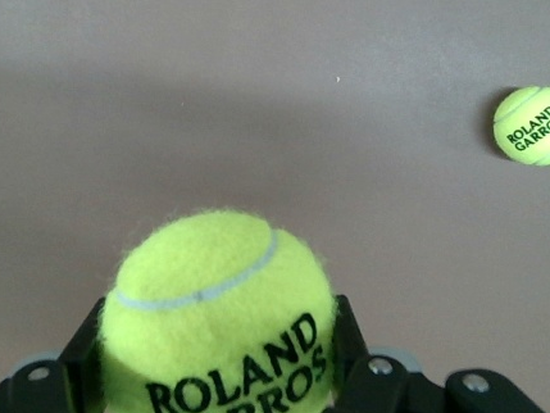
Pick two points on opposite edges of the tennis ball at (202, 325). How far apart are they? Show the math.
True size ≈ 6.1 cm
Edge pixels: (99, 325), (333, 325)
Size in the image = 333 - 99 = 234 px
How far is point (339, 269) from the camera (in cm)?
50.2
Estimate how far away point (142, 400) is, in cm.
11.3
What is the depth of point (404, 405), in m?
0.102
